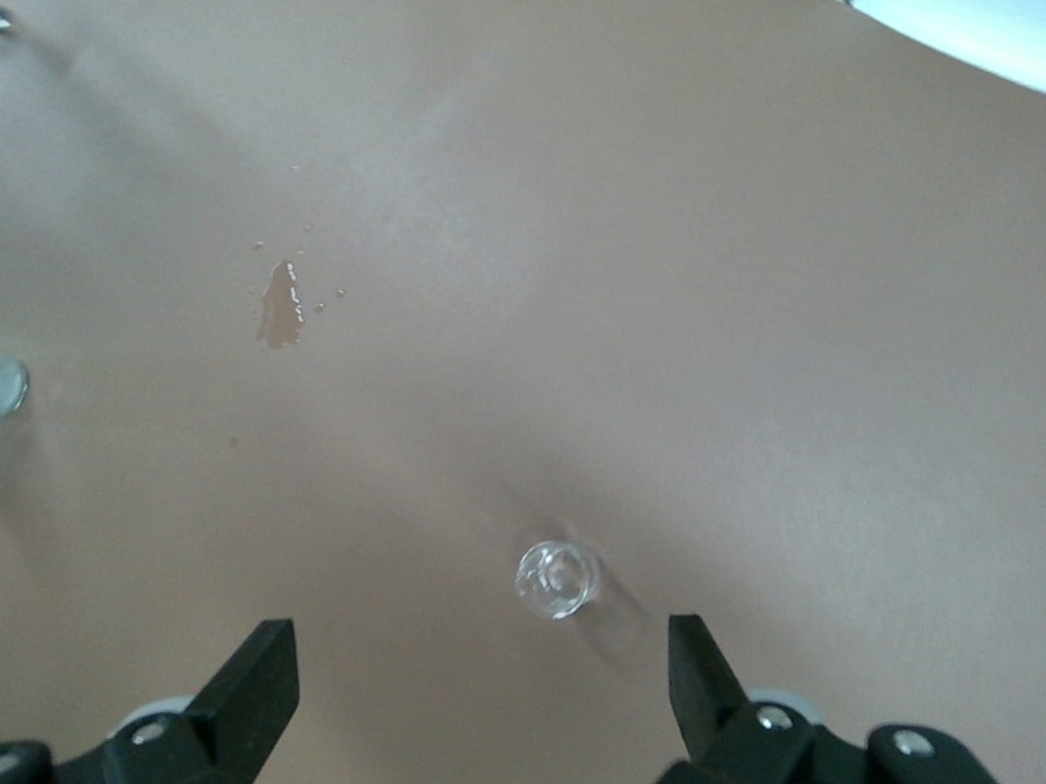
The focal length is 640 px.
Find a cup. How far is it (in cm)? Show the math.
Position in the image: (559, 580)
Endpoints: (515, 580), (602, 580)
Apparent span = 602 - 515 = 87 px
True span ≈ 6.8 cm
Distance = focal length · true span / apparent span = 640 · 6.8 / 87 = 50.0 cm
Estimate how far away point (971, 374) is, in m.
0.416
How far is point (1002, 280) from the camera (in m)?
0.420
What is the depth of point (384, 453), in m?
0.558
